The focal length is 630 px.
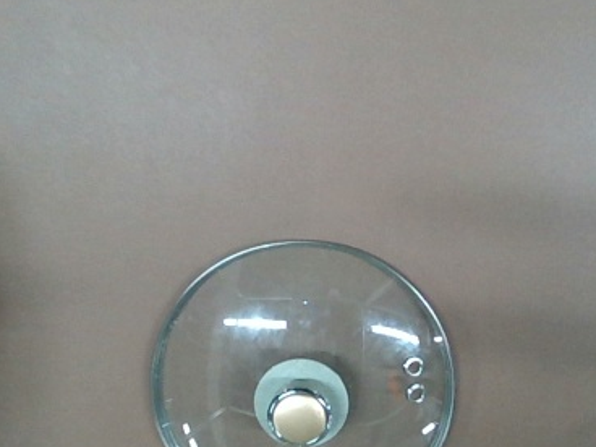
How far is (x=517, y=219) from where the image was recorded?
471mm

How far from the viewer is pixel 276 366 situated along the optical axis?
465 mm

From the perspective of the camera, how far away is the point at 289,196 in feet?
1.57

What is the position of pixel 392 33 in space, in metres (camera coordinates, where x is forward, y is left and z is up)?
(0.459, -0.068, 0.137)

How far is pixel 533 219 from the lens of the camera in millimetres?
470

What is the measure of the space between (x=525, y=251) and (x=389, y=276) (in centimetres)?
10.5

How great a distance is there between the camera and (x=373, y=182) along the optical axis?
1.552 feet

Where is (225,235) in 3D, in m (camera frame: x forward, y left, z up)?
(0.483, 0.055, -0.010)

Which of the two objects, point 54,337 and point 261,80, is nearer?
point 261,80

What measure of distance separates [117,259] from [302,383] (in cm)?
17.2

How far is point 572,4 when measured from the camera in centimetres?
45.1

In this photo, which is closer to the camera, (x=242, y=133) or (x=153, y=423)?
(x=242, y=133)

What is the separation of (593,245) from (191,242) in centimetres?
30.6

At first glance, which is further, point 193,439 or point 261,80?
point 193,439

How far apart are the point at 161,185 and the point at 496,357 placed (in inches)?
11.49

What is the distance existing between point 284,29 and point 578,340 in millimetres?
326

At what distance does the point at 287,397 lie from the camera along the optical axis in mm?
440

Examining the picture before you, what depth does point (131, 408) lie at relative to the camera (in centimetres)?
50.5

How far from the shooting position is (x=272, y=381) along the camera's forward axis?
0.46 metres

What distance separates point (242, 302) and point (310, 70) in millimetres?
182

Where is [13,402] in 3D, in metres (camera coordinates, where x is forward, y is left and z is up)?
(0.509, 0.233, -0.147)
